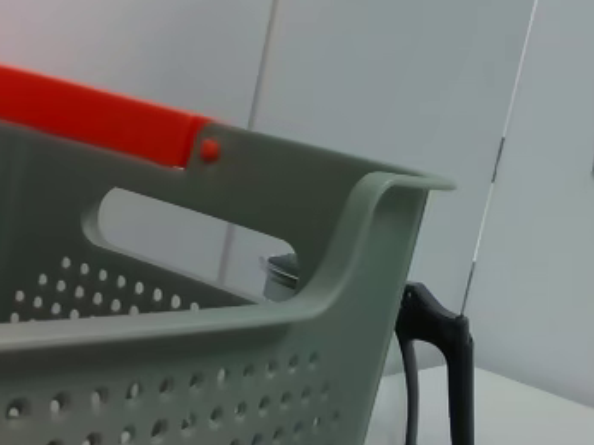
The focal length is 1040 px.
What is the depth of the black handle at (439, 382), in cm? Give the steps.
True size ≈ 3.9 cm
Opposite edges: (406, 382), (473, 382)
Size in pixels = 473 - 406 = 67 px
Distance = focal length * true size / size in pixels = 1040 * 3.9 / 67 = 60.5 cm
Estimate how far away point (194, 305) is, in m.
0.415
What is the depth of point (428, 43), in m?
0.785
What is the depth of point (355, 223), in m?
0.278
